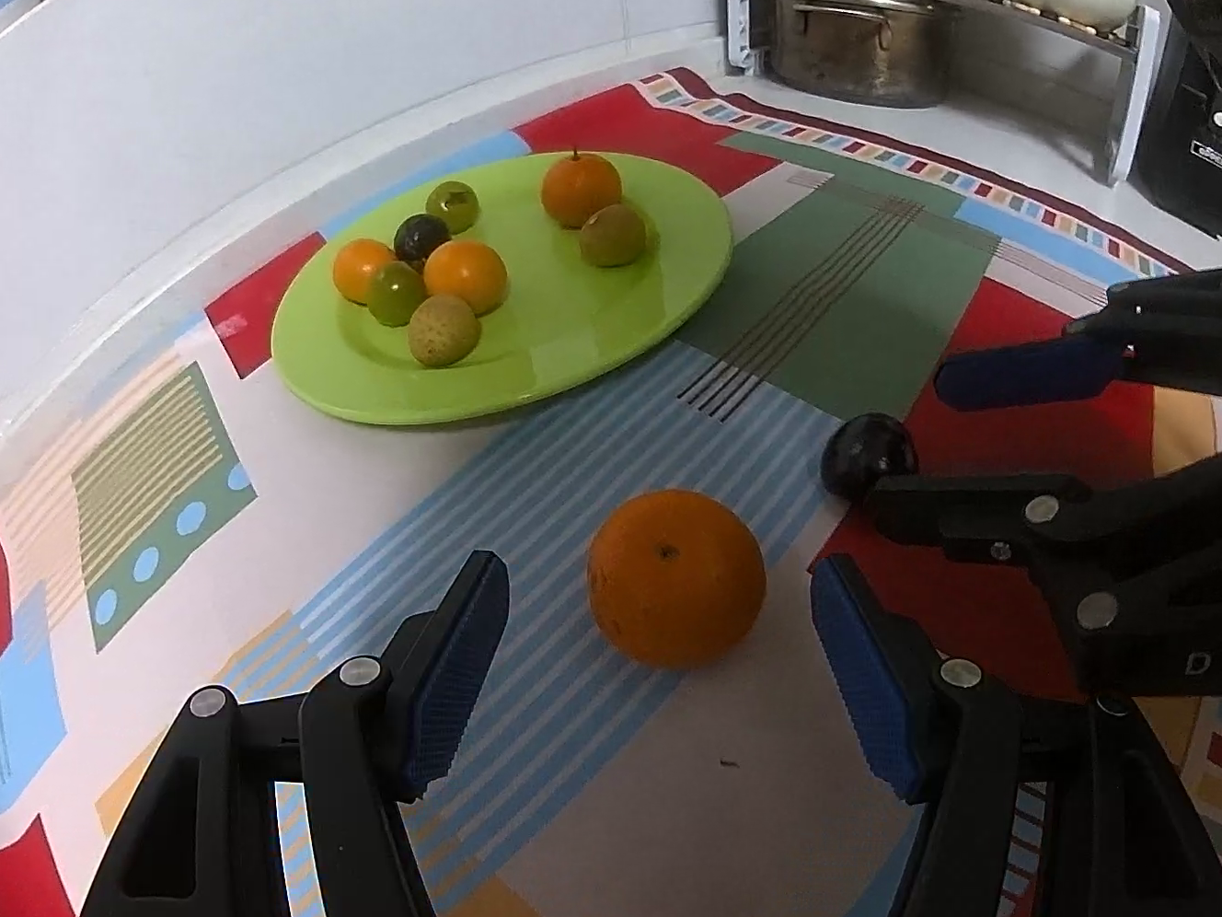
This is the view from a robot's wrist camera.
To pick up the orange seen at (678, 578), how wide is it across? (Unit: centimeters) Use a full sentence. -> A gripper closing on the orange seen at (678, 578) needs an opening of about 3.9 cm.
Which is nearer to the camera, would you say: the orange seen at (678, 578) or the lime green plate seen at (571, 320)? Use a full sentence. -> Comparing the orange seen at (678, 578) and the lime green plate seen at (571, 320), the smaller distance from the camera belongs to the orange.
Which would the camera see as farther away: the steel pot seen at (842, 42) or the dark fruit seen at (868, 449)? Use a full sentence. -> Looking at the steel pot seen at (842, 42) and the dark fruit seen at (868, 449), the one further back is the steel pot.
